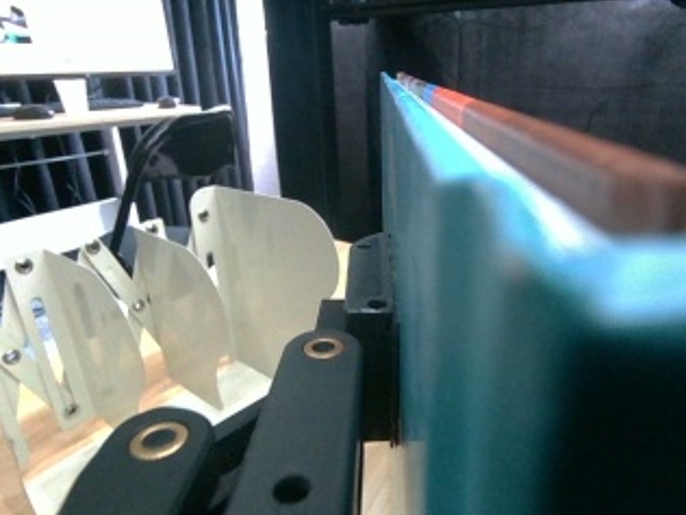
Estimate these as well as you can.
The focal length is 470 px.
distance camera the point at (x=354, y=153)
Answer:
5.6 ft
From the point at (x=367, y=74), how far is the point at (x=124, y=146)?
Answer:
3.5 ft
distance camera the point at (x=574, y=118)
Answer:
3.9 ft
